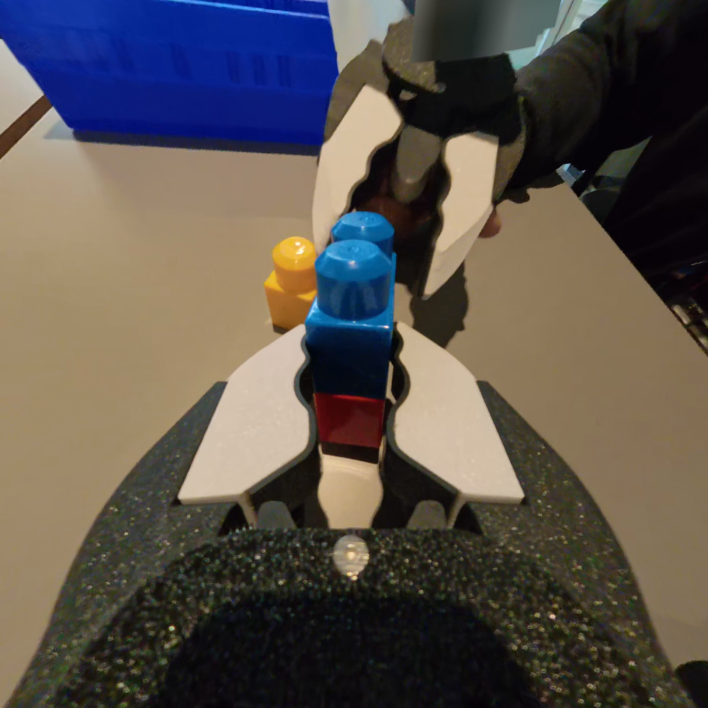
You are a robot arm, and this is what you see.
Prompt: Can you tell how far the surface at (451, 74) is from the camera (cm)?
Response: 15.2

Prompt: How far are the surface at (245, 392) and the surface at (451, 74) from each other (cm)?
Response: 18.7

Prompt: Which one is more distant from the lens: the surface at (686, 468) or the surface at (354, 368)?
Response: surface at (686, 468)

